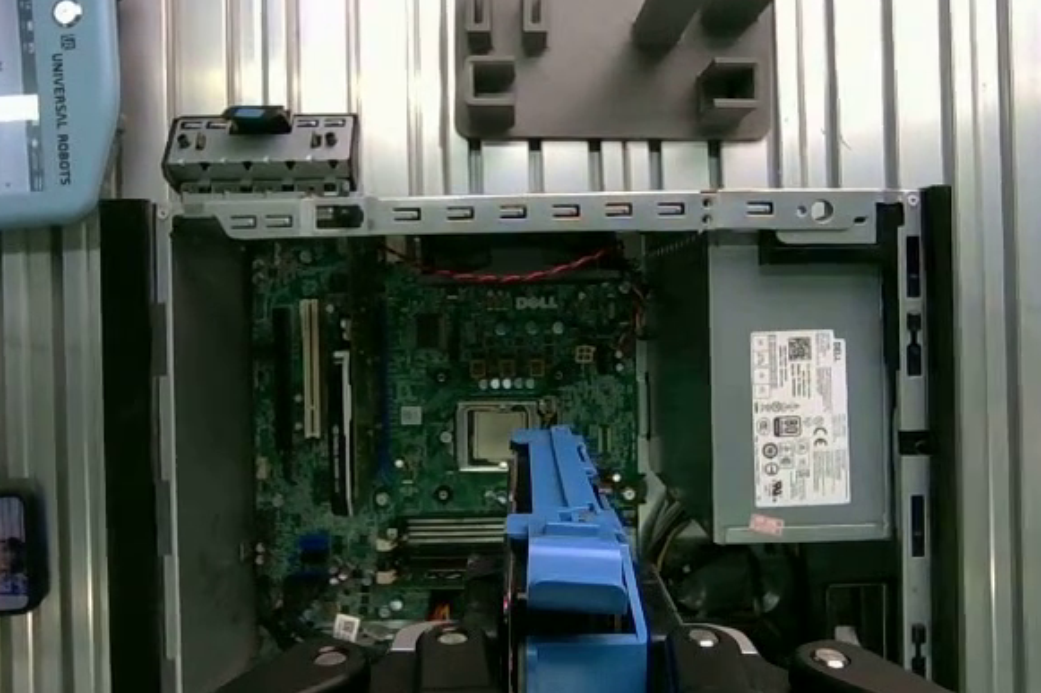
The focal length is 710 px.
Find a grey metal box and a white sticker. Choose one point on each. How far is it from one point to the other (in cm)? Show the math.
Grey metal box: pixel (805, 289), depth ≈ 31.2 cm
White sticker: pixel (794, 396), depth ≈ 31.1 cm
Difference in the image plane ≈ 4.8 cm
Depth difference = 31.2 − 31.1 = 0.1 cm
Straight-line distance = √(difference in the image plane² + depth difference²) = √(4.8² + 0.1²) = 4.8 cm
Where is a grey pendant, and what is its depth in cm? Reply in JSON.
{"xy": [31, 85], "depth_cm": 42.3}
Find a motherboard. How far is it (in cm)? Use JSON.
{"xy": [468, 344], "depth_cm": 44.9}
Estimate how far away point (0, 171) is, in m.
0.426
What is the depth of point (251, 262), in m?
0.447
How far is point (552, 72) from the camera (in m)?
0.460
